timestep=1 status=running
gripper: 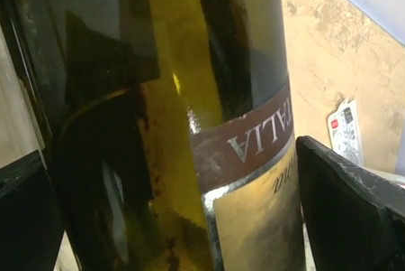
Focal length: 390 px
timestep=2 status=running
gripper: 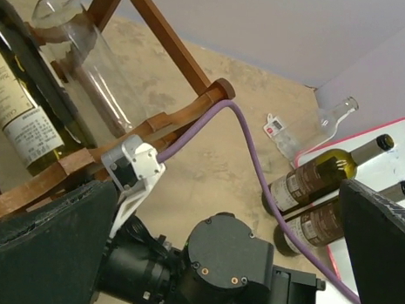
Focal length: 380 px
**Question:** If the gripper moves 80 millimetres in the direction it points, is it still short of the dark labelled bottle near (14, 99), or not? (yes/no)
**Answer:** Yes

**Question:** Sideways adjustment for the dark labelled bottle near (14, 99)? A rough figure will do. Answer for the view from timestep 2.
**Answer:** 219 millimetres to the left

